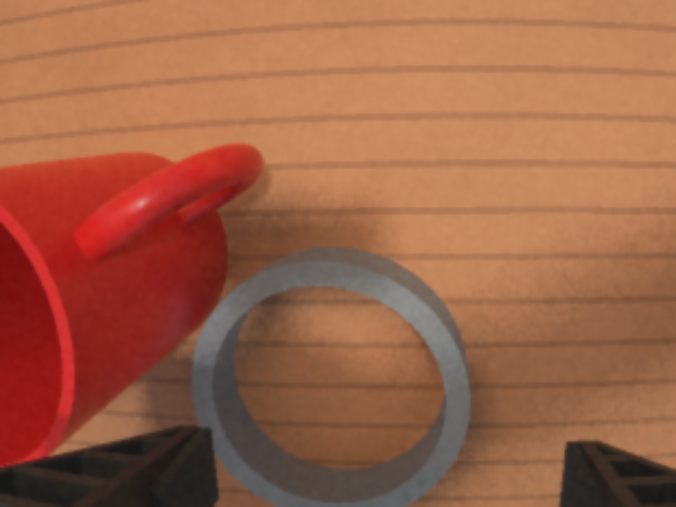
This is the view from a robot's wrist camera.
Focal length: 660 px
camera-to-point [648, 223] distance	19.9 cm
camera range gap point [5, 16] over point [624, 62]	3.3 cm
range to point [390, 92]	20.6 cm
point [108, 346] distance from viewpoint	14.3 cm
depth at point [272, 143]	21.6 cm
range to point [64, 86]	22.5 cm
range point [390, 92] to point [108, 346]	11.8 cm
